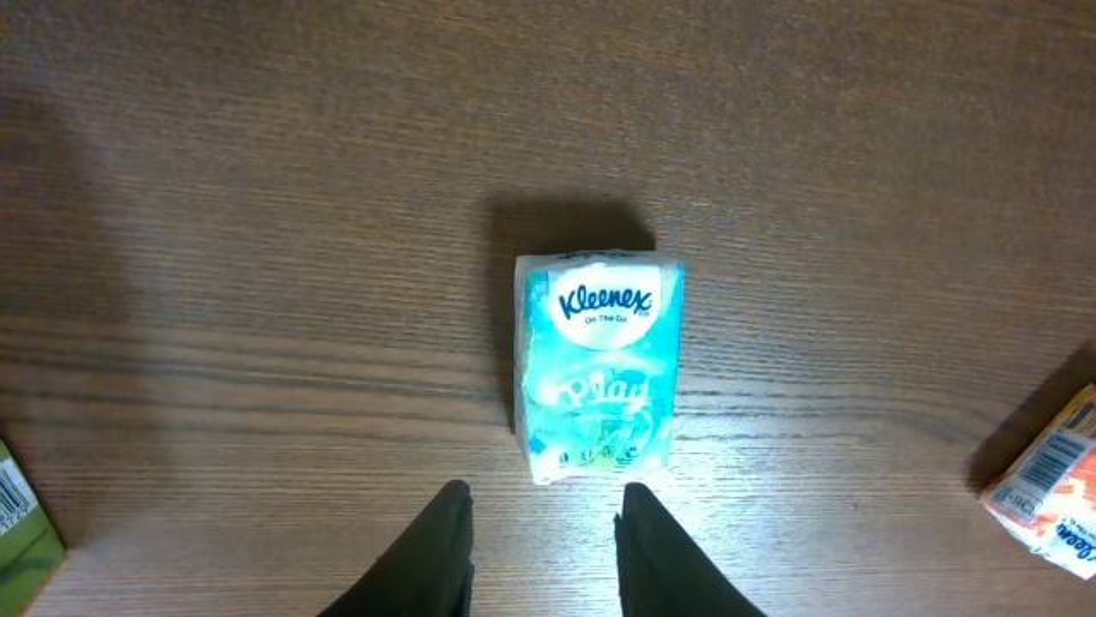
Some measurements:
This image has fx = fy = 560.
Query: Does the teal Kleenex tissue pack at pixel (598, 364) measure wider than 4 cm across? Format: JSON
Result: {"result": true}
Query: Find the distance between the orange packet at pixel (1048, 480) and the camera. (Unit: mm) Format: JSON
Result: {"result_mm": 244}
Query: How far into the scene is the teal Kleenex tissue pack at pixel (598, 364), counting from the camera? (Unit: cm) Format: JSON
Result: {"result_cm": 17.8}
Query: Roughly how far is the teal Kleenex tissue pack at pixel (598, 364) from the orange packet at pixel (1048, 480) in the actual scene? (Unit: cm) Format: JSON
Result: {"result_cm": 22.5}
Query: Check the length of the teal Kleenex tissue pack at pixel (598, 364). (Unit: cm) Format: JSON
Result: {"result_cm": 7.7}
